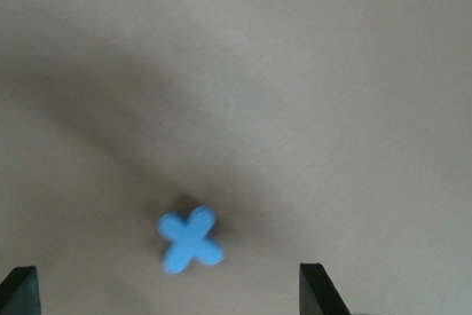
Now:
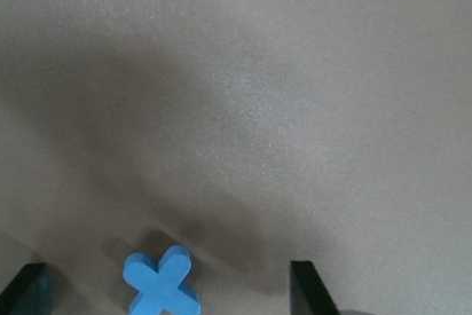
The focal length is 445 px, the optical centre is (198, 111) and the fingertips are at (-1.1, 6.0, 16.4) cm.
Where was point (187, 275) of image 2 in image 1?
[212, 228]
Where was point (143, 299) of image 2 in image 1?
[176, 248]
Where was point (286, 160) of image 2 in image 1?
[277, 154]
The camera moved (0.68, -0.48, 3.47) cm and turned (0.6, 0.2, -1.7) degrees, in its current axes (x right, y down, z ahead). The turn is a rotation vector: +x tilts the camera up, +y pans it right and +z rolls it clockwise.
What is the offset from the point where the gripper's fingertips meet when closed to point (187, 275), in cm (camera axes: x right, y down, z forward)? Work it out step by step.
In image 1: (212, 228)
Lens distortion: small
Corrected for the turn = (212, 228) rotated by (-0.6, -0.2, 1.7) degrees = (207, 233)
Parallax in y = 233 − 275 = -42 px
Pixels from centre = 233 − 111 = 122 px
Depth = (focal length × move down − pixels from centre × move ahead) ÷ parallax = (445 × (-0.48) − 122 × 3.47) ÷ (-42) = (-213.6 − 423.34) ÷ (-42) = -636.94 ÷ (-42) = 15.2 cm
Right of the camera = (x − centre x) × depth ÷ focal length = (187 − 198) × 15.2 ÷ 445 = -0.4 cm
Down from the camera = (y − centre y) × depth ÷ focal length = (275 − 111) × 15.2 ÷ 445 = 5.6 cm
Offset = (right, down, depth) − fingertips = (-0.4, 5.6, 15.2) − (-1.1, 6.0, 16.4) = (0.7, -0.4, -1.2) cm
Would the fingertips close on that exact spot? yes
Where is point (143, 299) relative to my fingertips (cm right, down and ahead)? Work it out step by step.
In image 1: (176, 248)
Lens distortion: small
Corrected for the turn = (176, 248) rotated by (-0.6, -0.2, 1.7) degrees = (170, 252)
Parallax in y = 252 − 299 = -47 px
Pixels from centre = 252 − 111 = 141 px
Depth = (focal length × move down − pixels from centre × move ahead) ÷ parallax = (445 × (-0.48) − 141 × 3.47) ÷ (-47) = (-213.6 − 489.27) ÷ (-47) = -702.87 ÷ (-47) = 15.0 cm
Right of the camera = (x − centre x) × depth ÷ focal length = (143 − 198) × 15.0 ÷ 445 = -1.9 cm
Down from the camera = (y − centre y) × depth ÷ focal length = (299 − 111) × 15.0 ÷ 445 = 6.3 cm
Offset = (right, down, depth) − fingertips = (-1.9, 6.3, 15.0) − (-1.1, 6.0, 16.4) = (-0.8, 0.3, -1.4) cm
Would the fingertips close on that exact spot? yes
